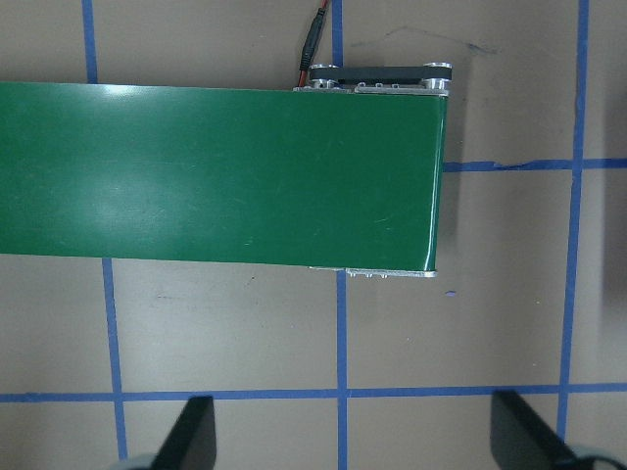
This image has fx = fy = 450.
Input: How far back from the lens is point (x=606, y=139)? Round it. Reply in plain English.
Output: Its depth is about 45 cm.
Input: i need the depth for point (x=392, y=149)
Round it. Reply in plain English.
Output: 38 cm from the camera.
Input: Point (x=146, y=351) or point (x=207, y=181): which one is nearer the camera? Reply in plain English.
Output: Point (x=207, y=181) is nearer the lens.
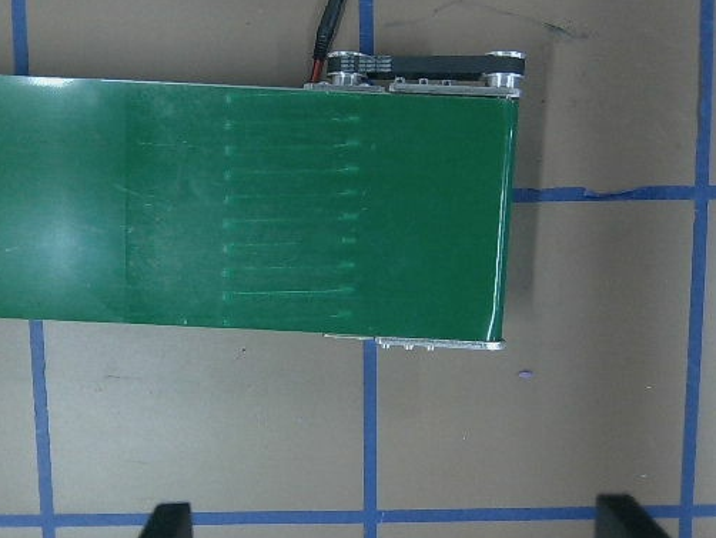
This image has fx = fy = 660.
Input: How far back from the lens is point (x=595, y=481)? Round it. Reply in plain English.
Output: Its depth is about 50 cm.
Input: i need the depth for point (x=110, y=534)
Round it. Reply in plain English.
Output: 50 cm from the camera.
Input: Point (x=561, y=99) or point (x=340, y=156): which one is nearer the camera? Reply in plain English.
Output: Point (x=340, y=156) is nearer the lens.
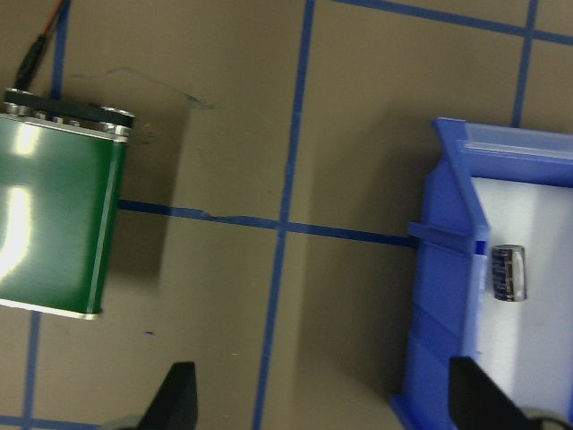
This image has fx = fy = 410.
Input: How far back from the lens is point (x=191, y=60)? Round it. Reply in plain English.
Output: Its depth is about 41 cm.
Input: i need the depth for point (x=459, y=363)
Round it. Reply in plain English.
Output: 14 cm from the camera.
